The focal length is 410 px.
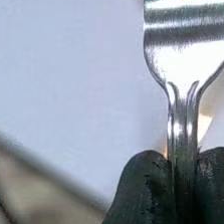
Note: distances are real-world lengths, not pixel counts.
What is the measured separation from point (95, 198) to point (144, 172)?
167 millimetres

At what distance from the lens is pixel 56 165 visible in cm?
27.1

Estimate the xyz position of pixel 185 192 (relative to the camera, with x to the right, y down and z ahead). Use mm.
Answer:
(17, 18, 91)

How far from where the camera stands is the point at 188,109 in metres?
0.10

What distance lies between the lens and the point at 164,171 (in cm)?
8.3

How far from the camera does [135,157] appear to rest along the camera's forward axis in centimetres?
8.9

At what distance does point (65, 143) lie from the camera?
287mm

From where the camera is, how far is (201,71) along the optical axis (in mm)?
107

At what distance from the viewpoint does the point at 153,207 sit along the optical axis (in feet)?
0.23

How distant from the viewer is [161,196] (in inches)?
2.89

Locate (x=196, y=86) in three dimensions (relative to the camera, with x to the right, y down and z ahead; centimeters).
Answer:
(2.2, -0.7, 10.6)

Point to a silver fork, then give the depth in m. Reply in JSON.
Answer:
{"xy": [184, 39], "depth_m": 0.112}
